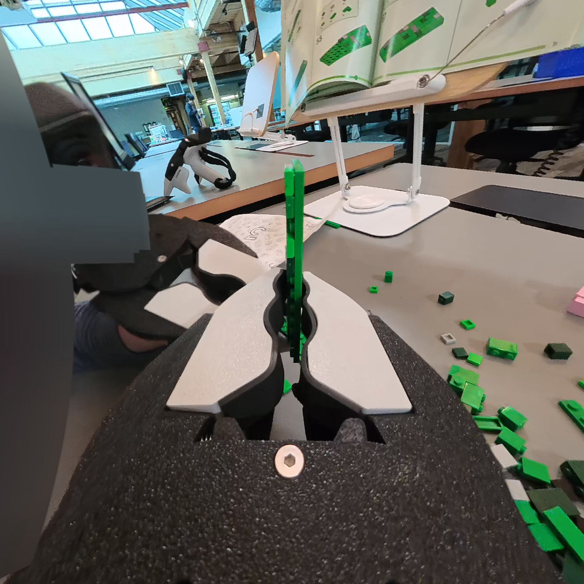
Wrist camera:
farther one between the plate assembly at (293, 240) and the white stand at (379, 205) = The white stand.
depth to the worktop at (442, 268) = 27.1 cm.
true distance point (50, 87) to the white stand at (379, 205) = 41.0 cm.
measured depth of the open instruction booklet at (363, 41) = 29.4 cm.
dist the plate assembly at (293, 240) to the worktop at (442, 268) = 24.2 cm.
camera-to-point (137, 310) distance = 14.7 cm.
range point (422, 388) to the open instruction booklet at (363, 41) = 40.1 cm.
camera range to point (139, 144) = 336.4 cm.
